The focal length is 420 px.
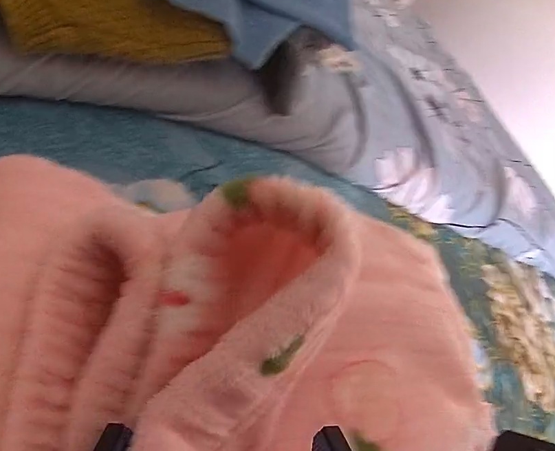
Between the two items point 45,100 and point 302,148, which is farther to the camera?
point 302,148

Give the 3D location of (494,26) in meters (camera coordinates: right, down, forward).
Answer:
(0.991, -0.948, 1.593)

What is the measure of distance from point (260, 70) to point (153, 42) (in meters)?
0.079

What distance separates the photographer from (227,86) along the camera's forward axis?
259 mm

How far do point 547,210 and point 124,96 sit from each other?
0.732 m

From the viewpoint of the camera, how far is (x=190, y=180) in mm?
251

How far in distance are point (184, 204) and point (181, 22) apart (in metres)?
0.107

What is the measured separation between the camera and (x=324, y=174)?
0.333 meters

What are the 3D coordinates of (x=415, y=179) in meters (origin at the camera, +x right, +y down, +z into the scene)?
(0.135, -0.049, 0.401)

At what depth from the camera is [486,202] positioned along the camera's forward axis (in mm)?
485

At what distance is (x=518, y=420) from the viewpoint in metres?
0.401

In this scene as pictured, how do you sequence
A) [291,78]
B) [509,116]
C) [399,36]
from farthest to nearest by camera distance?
[509,116]
[399,36]
[291,78]

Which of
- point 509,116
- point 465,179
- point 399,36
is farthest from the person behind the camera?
point 509,116

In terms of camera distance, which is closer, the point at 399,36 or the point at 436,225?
the point at 436,225

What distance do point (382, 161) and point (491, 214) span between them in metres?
0.229

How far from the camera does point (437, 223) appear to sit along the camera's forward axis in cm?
46.2

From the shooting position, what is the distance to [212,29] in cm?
22.1

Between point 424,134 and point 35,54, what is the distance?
0.365 meters

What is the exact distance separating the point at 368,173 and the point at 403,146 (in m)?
0.069

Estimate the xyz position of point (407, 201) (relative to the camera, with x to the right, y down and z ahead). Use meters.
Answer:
(0.125, -0.027, 0.398)

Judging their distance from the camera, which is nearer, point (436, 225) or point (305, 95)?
point (305, 95)

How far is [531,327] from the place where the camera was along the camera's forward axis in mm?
545

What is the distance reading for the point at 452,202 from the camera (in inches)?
17.58
